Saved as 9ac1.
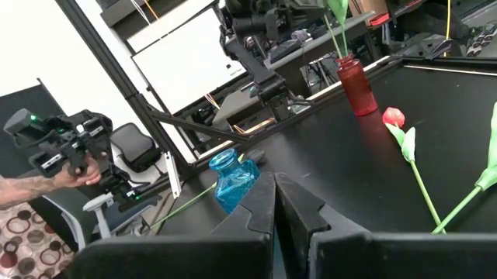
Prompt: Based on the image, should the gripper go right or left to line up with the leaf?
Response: right

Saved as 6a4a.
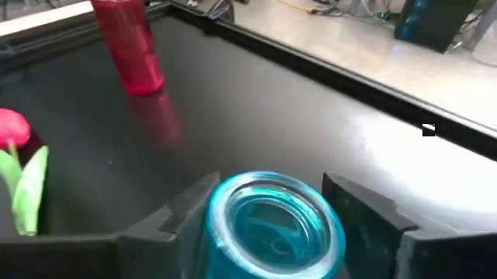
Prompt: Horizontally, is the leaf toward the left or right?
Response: left

